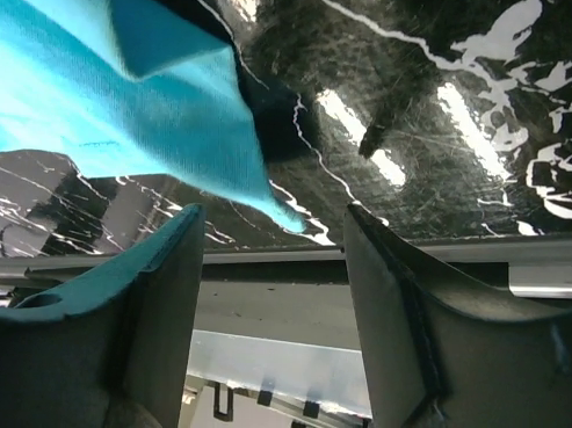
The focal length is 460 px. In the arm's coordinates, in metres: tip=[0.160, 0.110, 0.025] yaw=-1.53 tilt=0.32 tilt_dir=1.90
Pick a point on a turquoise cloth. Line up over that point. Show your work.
Turquoise cloth: at (35, 51)
Going straight down, the gripper lands at: (290, 164)
Gap right in the image ≈ -0.068 m
Gap up in the image ≈ 0.050 m
Image right, in the arm's axes = (cos(yaw), sin(yaw)) = (cos(-1.53), sin(-1.53)) = (0.041, -0.999)
Image up, in the arm's axes = (-sin(yaw), cos(yaw)) = (0.999, 0.041)
Move = gap right × image right + gap up × image up = -0.068 × (0.041, -0.999) + 0.050 × (0.999, 0.041) = (0.047, 0.070) m
New position = tip + move = (0.160, 0.110) + (0.047, 0.070) = (0.207, 0.180) m
Length of the move = √(0.047² + 0.070²) = 0.084 m
Lined up already (within 0.02 m)? 0.084 ≥ 0.02, so no
